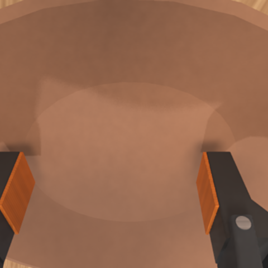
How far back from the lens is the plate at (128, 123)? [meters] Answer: approximately 0.116 meters
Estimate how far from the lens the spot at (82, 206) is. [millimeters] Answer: approximately 160 millimeters
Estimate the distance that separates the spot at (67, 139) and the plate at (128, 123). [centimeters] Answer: approximately 2.8 centimeters
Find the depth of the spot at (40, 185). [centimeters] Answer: approximately 14.6 centimeters
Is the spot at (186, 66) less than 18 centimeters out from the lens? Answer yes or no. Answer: yes
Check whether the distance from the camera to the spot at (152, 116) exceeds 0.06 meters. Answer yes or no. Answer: yes
